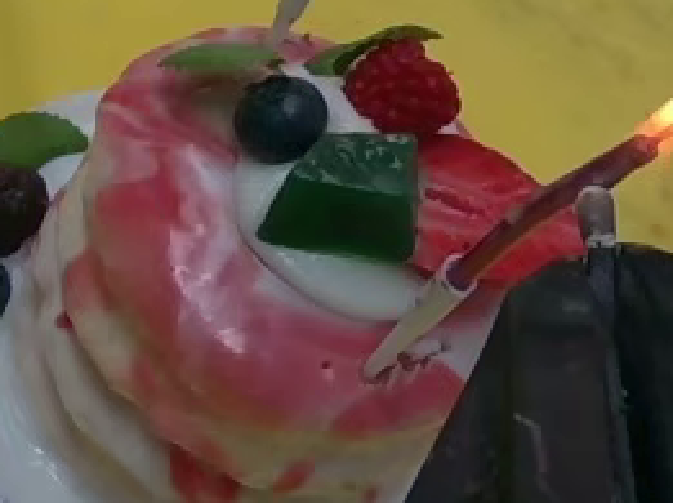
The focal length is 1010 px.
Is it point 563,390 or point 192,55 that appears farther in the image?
point 192,55

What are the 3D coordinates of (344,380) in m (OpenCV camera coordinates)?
(0.002, 0.020, 0.162)

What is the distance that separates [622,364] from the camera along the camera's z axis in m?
0.080

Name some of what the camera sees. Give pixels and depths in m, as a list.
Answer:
- match (594, 223): 0.107 m
- cake (251, 310): 0.160 m

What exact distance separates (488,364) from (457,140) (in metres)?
0.107

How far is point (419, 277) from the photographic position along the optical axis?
0.542ft

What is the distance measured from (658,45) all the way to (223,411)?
0.925 feet

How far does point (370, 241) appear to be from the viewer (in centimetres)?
16.1

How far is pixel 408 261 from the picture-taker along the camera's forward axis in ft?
0.535

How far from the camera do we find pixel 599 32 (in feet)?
1.204

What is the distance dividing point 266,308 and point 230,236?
1.3 centimetres

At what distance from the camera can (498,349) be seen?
0.079 m

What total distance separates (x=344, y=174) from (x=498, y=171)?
0.034 m

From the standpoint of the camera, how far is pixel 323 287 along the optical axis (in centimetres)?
16.1

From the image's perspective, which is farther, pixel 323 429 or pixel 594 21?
pixel 594 21

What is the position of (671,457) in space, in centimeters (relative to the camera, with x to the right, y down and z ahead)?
(2.3, 1.4, 6.6)

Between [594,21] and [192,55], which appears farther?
[594,21]

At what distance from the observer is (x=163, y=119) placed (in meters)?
0.174
